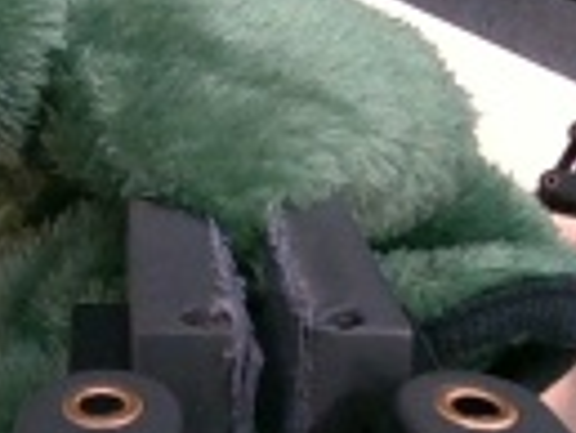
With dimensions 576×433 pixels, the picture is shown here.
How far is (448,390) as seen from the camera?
7.8 cm

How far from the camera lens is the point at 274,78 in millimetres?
103

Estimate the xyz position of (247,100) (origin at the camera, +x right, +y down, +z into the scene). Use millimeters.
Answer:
(-5, -12, 102)

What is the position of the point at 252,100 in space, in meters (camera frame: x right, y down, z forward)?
(-0.004, -0.012, 0.103)

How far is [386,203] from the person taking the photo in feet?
0.351

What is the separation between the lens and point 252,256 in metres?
0.098

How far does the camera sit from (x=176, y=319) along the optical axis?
3.16 inches

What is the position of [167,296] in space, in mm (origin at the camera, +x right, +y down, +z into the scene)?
(-11, 7, 84)

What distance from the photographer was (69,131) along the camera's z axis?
108mm

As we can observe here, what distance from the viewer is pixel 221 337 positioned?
3.14 inches

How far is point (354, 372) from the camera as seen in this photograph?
0.081 m

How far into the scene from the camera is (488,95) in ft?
1.542
